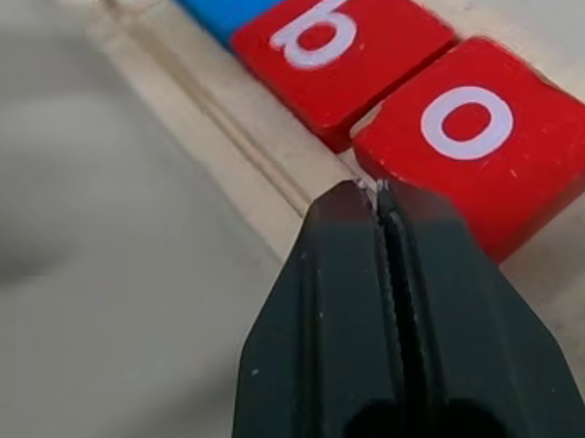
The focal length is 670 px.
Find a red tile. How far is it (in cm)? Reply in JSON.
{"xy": [477, 129], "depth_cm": 10.5}
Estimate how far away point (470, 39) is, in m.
0.116
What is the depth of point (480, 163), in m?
0.102
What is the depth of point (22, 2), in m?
0.159
